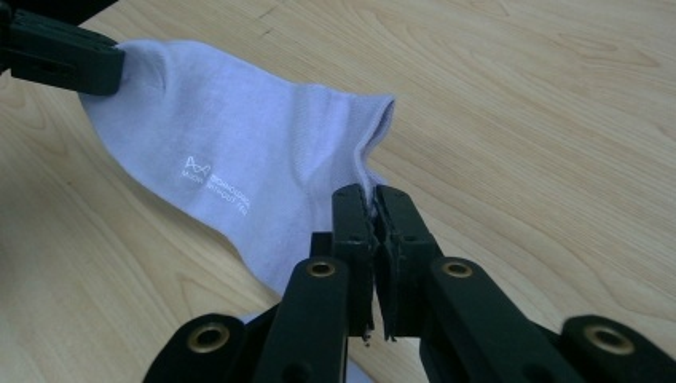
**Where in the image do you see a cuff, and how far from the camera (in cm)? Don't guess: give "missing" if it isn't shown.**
375,120, 10.9cm

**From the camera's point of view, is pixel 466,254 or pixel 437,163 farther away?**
Probably pixel 437,163.

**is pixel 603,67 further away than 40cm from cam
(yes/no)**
no

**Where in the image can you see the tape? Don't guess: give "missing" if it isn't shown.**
missing

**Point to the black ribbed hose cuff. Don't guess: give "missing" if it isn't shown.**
missing

